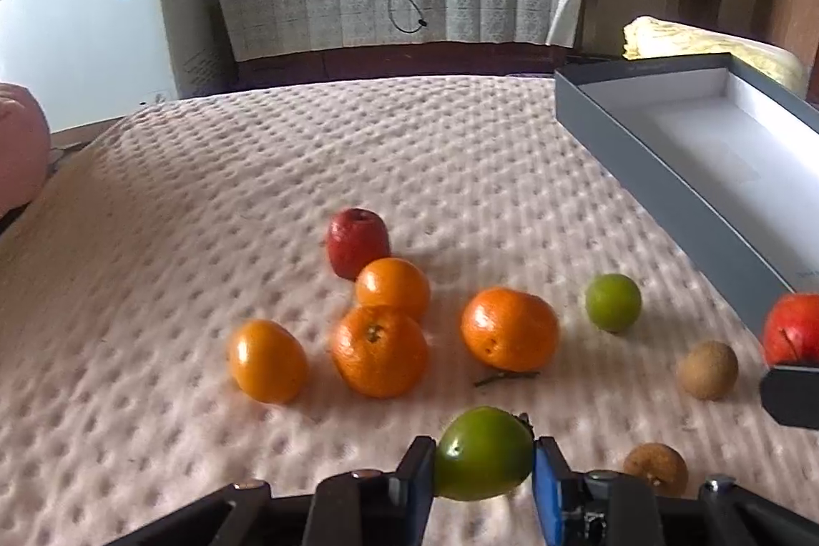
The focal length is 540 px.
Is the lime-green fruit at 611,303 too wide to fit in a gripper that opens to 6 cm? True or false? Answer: false
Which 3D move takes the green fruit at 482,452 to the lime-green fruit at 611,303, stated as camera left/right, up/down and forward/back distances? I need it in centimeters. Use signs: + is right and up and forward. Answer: +5.7, +4.4, +9.4
